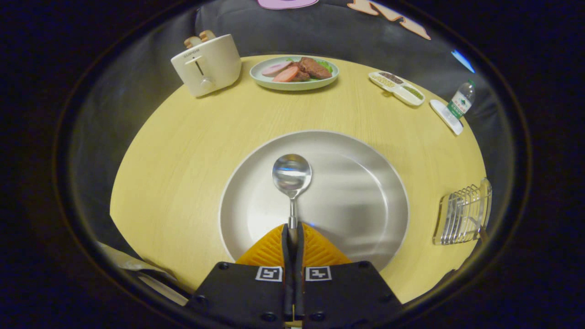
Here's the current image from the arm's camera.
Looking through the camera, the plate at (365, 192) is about 18 centimeters away.
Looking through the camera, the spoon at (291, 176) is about 17 centimeters away.
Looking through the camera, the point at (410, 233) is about 16 centimeters away.
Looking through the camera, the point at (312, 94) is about 27 centimeters away.
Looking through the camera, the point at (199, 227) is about 18 centimeters away.
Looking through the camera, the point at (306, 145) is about 20 centimeters away.
